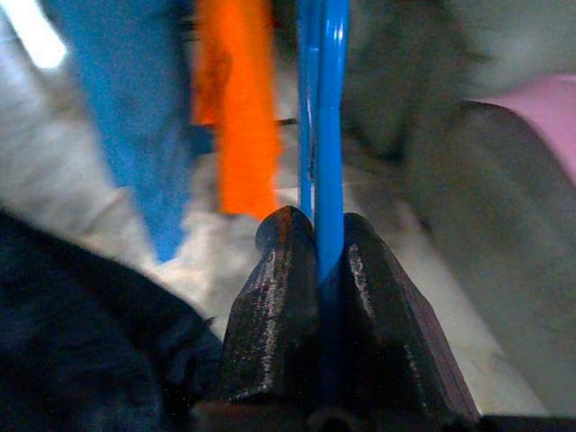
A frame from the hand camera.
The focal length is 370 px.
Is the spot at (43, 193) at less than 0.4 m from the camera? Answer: Nope.
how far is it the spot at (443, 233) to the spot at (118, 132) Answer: 0.705 m.
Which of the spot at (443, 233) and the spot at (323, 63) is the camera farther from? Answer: The spot at (443, 233).
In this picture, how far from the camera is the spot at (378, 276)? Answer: 0.065 m.
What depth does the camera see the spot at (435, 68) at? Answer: 0.783 m.
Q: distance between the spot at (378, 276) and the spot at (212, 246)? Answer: 0.864 m.
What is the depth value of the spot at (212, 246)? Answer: 0.902 m.
